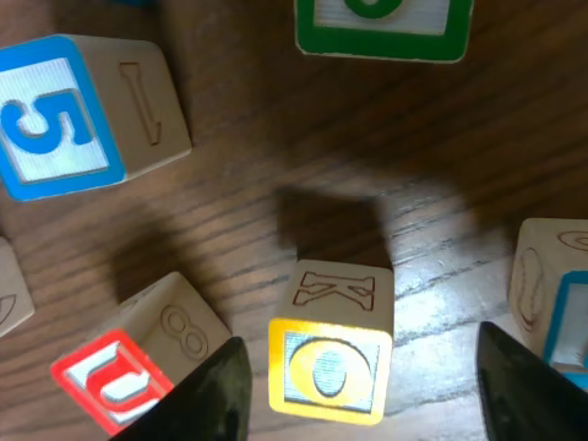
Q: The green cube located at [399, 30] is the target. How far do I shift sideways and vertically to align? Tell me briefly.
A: Approximately 9 millimeters to the right and 72 millimeters up.
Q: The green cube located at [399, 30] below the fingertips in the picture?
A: No.
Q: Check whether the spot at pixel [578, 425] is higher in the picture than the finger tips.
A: No.
